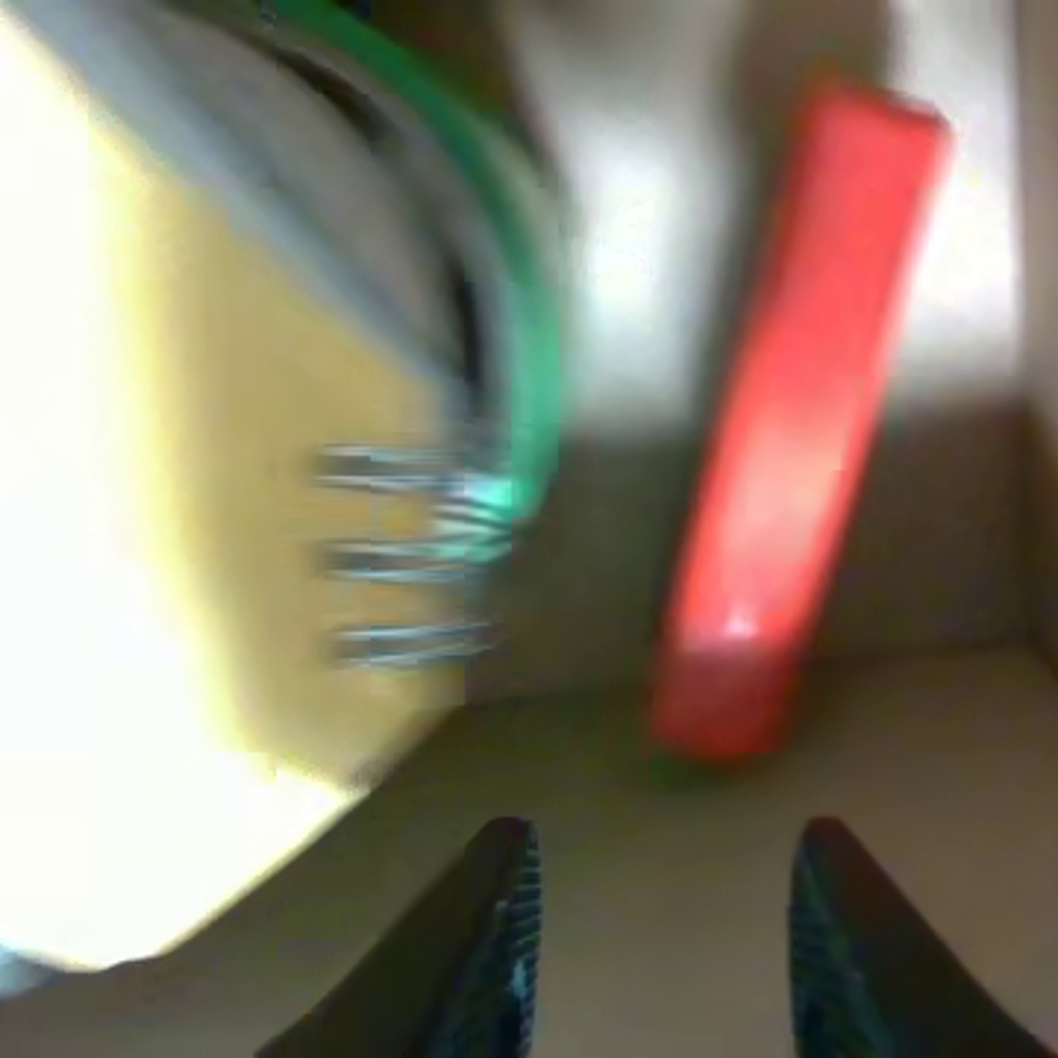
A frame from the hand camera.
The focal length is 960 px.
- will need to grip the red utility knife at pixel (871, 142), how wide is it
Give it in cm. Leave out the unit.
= 2.2
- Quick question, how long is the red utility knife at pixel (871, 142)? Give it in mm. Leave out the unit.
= 105
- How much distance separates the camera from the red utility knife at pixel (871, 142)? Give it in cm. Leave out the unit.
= 13.2
